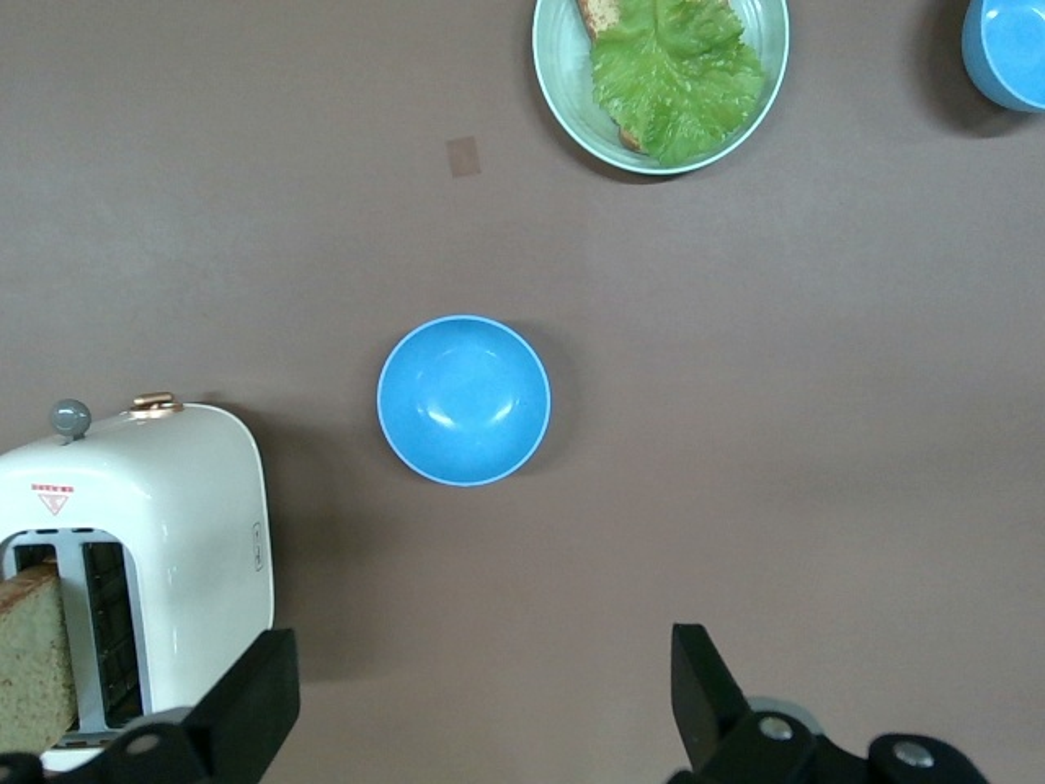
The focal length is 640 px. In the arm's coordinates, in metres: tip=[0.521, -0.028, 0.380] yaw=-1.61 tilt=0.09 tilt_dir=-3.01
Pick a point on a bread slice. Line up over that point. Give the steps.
Bread slice: at (38, 694)
Where the gripper would land: (508, 396)
Offset right in the picture ≈ -0.285 m
Offset up in the picture ≈ -0.146 m
Picture right, in the arm's axes = (cos(yaw), sin(yaw)) = (cos(-1.61), sin(-1.61)) = (-0.039, -0.999)
Picture up, in the arm's axes = (-sin(yaw), cos(yaw)) = (0.999, -0.039)
Move = offset right × picture right + offset up × picture up = -0.285 × (-0.039, -0.999) + (-0.146) × (0.999, -0.039) = (-0.135, 0.290) m
New position = tip + move = (0.521, -0.028) + (-0.135, 0.290) = (0.386, 0.262) m
Distance to move = √((-0.135)² + 0.290²) = 0.320 m
Already lined up (within 0.02 m)? 0.320 ≥ 0.02, so no
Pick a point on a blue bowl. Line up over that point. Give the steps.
Blue bowl: at (462, 387)
Where the gripper would land: (508, 396)
Offset right in the picture ≈ -0.038 m
Offset up in the picture ≈ 0.008 m
Picture right, in the arm's axes = (cos(yaw), sin(yaw)) = (cos(-1.61), sin(-1.61)) = (-0.039, -0.999)
Picture up, in the arm's axes = (-sin(yaw), cos(yaw)) = (0.999, -0.039)
Move = offset right × picture right + offset up × picture up = -0.038 × (-0.039, -0.999) + 0.008 × (0.999, -0.039) = (0.009, 0.038) m
New position = tip + move = (0.521, -0.028) + (0.009, 0.038) = (0.530, 0.010) m
Distance to move = √(0.009² + 0.038²) = 0.039 m
Already lined up (within 0.02 m)? 0.039 ≥ 0.02, so no
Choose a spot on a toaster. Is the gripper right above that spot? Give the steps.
Toaster: at (147, 510)
Where the gripper would land: (508, 396)
Offset right in the picture ≈ -0.225 m
Offset up in the picture ≈ -0.042 m
Picture right, in the arm's axes = (cos(yaw), sin(yaw)) = (cos(-1.61), sin(-1.61)) = (-0.039, -0.999)
Picture up, in the arm's axes = (-sin(yaw), cos(yaw)) = (0.999, -0.039)
Move = offset right × picture right + offset up × picture up = -0.225 × (-0.039, -0.999) + (-0.042) × (0.999, -0.039) = (-0.033, 0.226) m
New position = tip + move = (0.521, -0.028) + (-0.033, 0.226) = (0.488, 0.198) m
Distance to move = √((-0.033)² + 0.226²) = 0.228 m
Lined up (within 0.02 m)? 0.228 ≥ 0.02, so no
